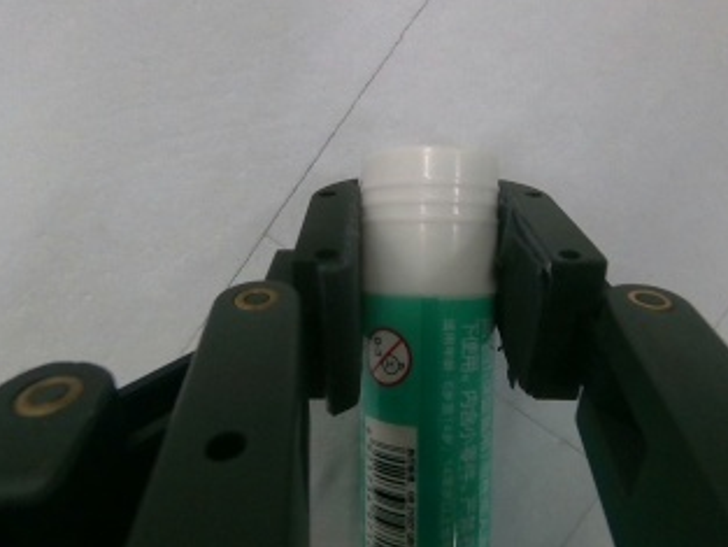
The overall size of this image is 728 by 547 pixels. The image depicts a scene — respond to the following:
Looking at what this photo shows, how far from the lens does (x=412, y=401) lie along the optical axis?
0.254 feet

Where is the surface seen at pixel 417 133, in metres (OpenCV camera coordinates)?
(0.011, -0.030, 0.107)

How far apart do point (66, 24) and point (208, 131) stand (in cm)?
3.7

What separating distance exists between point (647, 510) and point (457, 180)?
0.051 meters

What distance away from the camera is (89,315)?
11.1cm

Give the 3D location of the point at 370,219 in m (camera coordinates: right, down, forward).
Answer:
(0.001, -0.009, 0.083)

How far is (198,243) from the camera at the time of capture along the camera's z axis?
11.0 centimetres

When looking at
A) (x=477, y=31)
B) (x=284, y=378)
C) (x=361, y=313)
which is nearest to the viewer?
(x=284, y=378)

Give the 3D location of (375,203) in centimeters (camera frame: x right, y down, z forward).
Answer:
(0.2, -1.1, 8.1)

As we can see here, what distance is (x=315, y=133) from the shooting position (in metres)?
0.108

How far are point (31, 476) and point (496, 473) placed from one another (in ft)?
0.286

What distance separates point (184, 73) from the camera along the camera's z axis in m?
0.109

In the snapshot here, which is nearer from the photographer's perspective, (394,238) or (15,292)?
(394,238)

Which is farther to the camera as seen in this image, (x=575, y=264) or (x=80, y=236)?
(x=80, y=236)

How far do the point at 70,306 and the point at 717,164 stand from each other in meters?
0.142

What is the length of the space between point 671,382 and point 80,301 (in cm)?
11.1

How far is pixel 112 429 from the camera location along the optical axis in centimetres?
6.3

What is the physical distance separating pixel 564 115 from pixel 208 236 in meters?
0.080

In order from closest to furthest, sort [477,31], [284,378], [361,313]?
1. [284,378]
2. [361,313]
3. [477,31]

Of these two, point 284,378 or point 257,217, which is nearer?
point 284,378

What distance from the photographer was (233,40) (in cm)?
10.8

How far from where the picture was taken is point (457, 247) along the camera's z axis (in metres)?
0.078

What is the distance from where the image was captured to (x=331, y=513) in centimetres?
11.0
